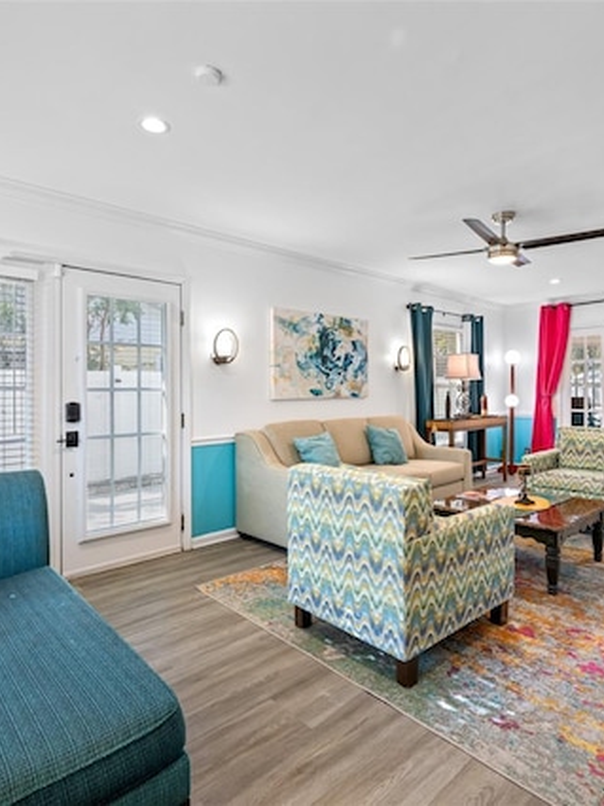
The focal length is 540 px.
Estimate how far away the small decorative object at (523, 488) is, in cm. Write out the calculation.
Edge pixels: (527, 467), (522, 505)
Real size ≈ 25.7 cm
Size in pixels = √((527 − 522)² + (505 − 467)²) = 38 px
Depth = focal length × real size / size in pixels = 540 × 25.7 / 38 = 365.2 cm
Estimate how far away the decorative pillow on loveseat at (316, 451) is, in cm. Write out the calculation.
Edge pixels: (294, 448), (337, 448)
Real size ≈ 35.6 cm
Size in pixels = 337 − 294 = 43 px
Depth = focal length × real size / size in pixels = 540 × 35.6 / 43 = 447.1 cm
